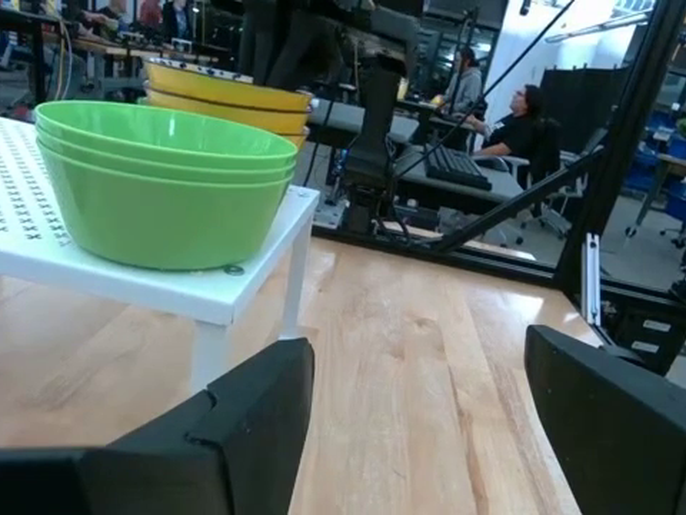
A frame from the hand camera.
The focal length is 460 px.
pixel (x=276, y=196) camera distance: 233 millimetres
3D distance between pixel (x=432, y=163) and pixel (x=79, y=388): 910 millimetres
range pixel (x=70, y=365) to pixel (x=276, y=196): 269 millimetres
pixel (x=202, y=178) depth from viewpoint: 197 millimetres
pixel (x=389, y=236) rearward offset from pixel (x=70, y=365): 399 millimetres
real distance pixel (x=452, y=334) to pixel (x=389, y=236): 270 millimetres
